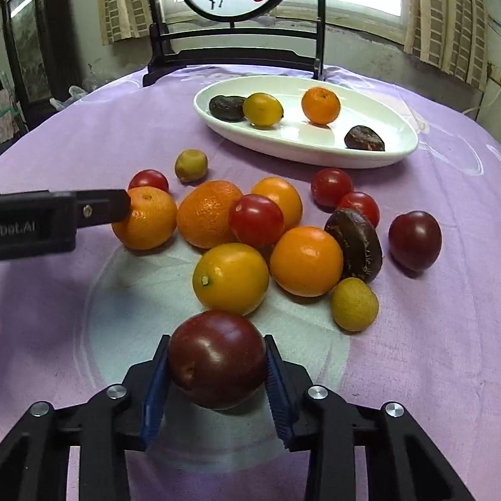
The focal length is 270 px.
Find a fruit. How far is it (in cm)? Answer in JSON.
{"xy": [306, 262], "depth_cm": 12.3}
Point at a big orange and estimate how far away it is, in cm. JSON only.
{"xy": [148, 228], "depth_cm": 15.2}
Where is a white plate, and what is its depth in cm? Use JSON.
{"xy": [318, 150], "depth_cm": 16.7}
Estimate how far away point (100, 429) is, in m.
0.058
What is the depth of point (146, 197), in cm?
15.6
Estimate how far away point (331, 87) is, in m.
0.292
